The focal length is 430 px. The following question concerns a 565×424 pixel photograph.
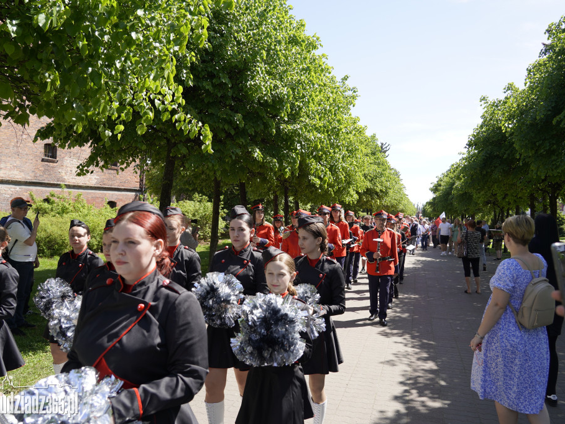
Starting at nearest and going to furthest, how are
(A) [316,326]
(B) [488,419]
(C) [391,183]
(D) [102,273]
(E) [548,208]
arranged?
(D) [102,273], (A) [316,326], (B) [488,419], (E) [548,208], (C) [391,183]

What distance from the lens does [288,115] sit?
497 inches

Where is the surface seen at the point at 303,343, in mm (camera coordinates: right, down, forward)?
(143, 882, 2852)

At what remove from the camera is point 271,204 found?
130 ft

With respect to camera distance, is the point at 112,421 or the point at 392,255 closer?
the point at 112,421

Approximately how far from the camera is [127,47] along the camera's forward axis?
15.7ft

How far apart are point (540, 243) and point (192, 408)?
13.7 ft

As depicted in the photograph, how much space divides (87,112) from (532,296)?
16.4ft

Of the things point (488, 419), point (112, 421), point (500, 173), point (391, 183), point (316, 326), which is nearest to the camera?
point (112, 421)

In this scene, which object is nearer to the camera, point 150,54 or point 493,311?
point 493,311

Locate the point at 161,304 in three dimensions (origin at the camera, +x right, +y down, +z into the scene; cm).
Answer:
(-57, 44, 203)

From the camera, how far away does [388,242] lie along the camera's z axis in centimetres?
890

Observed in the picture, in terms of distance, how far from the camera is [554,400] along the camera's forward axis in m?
4.80

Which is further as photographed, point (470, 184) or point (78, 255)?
point (470, 184)

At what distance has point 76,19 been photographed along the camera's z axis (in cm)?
428

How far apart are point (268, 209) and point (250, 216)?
3421cm

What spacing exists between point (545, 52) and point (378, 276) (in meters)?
22.9

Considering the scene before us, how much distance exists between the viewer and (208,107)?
10212mm

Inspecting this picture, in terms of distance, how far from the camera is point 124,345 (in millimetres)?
1928

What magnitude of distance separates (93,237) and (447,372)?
56.0 feet

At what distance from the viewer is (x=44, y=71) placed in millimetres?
4343

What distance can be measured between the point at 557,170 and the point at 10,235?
1302cm

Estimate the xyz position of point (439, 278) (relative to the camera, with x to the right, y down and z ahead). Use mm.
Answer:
(5766, 2448, 15411)
